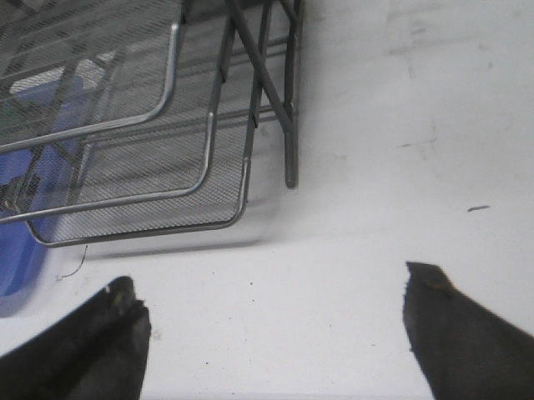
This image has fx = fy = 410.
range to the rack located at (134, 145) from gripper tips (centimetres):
41.3
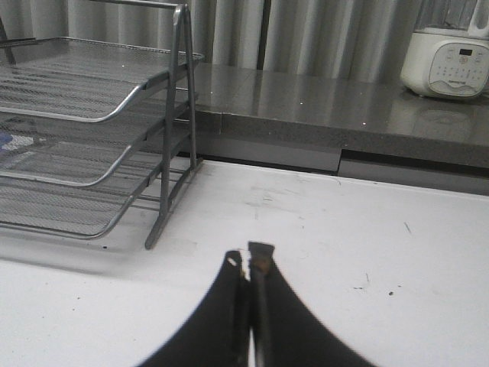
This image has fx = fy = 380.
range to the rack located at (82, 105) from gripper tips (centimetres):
34.8
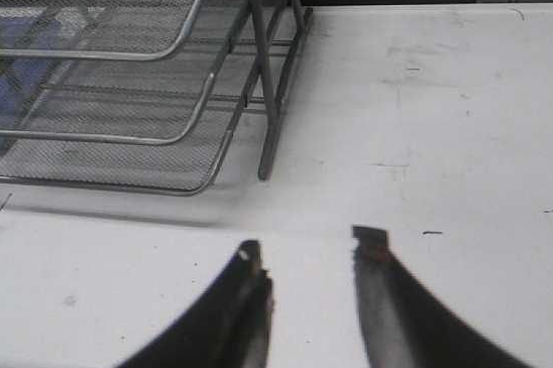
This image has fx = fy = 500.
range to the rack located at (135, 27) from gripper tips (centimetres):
29.2
